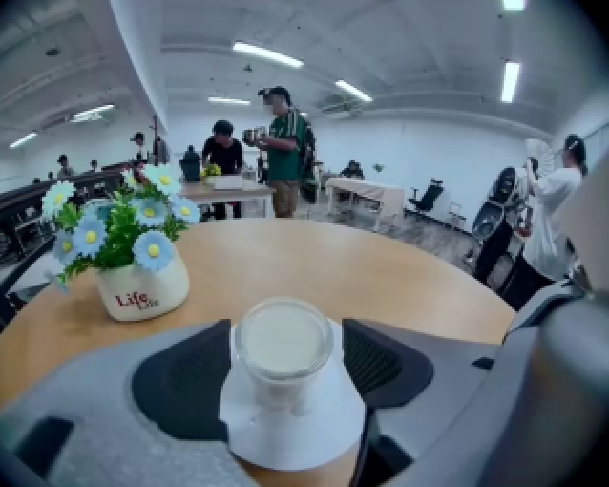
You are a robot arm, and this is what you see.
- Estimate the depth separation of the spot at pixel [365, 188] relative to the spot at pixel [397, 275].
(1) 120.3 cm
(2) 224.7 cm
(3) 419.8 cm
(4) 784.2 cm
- 2
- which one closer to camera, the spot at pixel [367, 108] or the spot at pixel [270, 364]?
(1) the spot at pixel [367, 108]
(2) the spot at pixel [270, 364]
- 2
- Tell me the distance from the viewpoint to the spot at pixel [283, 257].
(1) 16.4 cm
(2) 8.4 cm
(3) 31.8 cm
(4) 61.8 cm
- 3
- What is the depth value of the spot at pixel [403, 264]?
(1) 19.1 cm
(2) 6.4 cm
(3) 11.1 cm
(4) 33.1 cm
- 4
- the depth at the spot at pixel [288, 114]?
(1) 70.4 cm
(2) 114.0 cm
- 2
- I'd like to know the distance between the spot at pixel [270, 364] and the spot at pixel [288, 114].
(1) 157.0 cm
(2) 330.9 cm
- 1
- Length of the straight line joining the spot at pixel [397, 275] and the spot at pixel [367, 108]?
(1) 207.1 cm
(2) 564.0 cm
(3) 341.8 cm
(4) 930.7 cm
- 2
